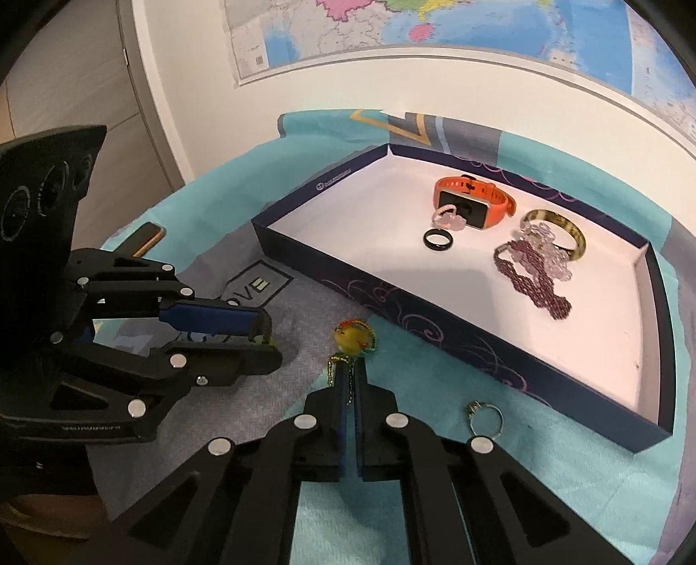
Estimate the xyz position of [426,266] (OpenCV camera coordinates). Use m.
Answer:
(0.051, -0.011, 0.175)

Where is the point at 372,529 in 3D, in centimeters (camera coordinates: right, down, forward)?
(1.0, 10.0, 7.7)

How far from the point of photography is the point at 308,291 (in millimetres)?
175

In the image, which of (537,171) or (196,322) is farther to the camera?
(537,171)

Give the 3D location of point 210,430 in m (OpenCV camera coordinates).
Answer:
(-0.072, 0.076, 0.114)

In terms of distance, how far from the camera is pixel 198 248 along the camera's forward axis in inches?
9.18

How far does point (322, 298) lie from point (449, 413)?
0.100 m

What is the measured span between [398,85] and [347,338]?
0.380 m

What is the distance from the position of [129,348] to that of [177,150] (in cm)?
128.2

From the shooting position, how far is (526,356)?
0.091 meters

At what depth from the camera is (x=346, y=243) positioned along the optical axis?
0.201 meters

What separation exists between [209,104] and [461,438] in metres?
0.999

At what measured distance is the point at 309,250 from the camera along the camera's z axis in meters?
0.156

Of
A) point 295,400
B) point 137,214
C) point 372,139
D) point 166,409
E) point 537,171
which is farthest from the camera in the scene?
point 137,214

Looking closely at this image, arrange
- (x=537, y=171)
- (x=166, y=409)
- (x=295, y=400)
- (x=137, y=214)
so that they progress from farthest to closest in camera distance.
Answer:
(x=137, y=214) > (x=537, y=171) > (x=295, y=400) > (x=166, y=409)

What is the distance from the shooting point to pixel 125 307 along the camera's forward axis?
10.9cm

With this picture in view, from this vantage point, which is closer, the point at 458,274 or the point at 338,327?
the point at 338,327

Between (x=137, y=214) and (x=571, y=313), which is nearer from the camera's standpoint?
(x=571, y=313)

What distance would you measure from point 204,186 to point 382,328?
1.170ft

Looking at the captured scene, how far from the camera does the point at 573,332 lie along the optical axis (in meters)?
0.122

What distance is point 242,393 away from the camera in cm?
12.9

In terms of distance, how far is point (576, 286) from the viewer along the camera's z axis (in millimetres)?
144
